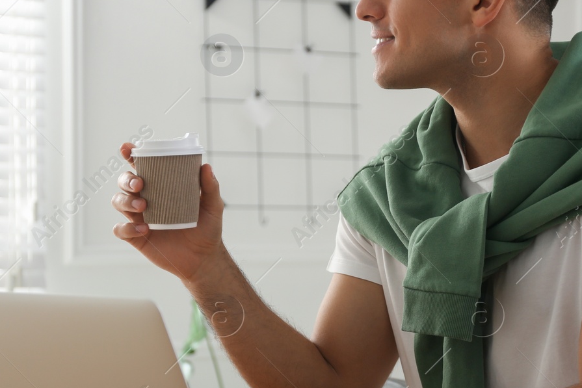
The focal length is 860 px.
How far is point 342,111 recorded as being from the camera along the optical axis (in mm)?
3039

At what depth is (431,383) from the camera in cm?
142

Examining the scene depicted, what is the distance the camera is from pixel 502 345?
1338mm

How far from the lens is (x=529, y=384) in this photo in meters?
1.31

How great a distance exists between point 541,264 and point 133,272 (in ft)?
5.89

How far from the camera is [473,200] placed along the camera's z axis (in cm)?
132

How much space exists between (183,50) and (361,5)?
4.81ft

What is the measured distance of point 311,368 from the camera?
145 centimetres

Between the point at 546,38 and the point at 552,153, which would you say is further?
the point at 546,38

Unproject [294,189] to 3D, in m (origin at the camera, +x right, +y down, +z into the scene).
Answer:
(0.01, -0.02, 2.98)

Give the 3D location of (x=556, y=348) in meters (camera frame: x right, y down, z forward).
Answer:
(0.40, 0.23, 1.27)

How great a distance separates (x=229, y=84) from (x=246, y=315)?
1609 mm

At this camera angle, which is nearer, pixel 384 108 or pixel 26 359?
pixel 26 359

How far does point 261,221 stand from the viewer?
2.95 meters

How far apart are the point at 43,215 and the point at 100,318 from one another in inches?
83.2

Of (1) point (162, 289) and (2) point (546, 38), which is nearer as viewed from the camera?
(2) point (546, 38)

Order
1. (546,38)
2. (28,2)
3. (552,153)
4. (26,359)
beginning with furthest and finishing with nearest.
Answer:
(28,2), (546,38), (552,153), (26,359)

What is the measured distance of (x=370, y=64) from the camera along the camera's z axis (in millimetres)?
3057

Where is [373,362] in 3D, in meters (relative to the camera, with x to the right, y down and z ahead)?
(0.15, 0.30, 1.53)

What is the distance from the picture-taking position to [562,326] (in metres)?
1.27

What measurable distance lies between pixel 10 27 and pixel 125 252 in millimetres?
805

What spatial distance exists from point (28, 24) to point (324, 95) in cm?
100

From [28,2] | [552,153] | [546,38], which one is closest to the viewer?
[552,153]
